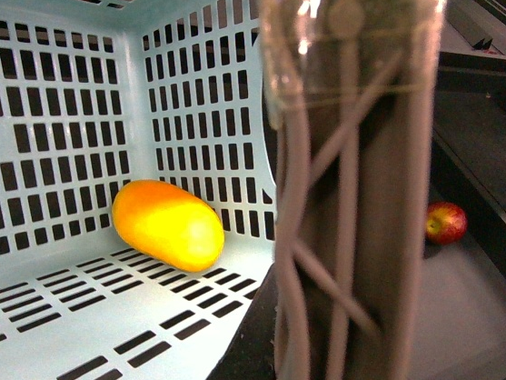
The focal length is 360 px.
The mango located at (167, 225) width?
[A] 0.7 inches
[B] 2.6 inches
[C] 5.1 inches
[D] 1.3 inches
B

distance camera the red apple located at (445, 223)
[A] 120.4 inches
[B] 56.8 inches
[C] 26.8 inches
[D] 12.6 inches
C

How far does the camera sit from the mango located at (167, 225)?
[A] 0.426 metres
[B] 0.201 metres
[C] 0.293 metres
C

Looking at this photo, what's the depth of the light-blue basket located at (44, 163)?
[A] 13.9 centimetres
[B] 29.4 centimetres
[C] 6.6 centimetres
B

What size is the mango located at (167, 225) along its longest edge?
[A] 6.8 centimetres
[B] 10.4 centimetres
B

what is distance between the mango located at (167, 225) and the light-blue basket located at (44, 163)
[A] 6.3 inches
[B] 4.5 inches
B

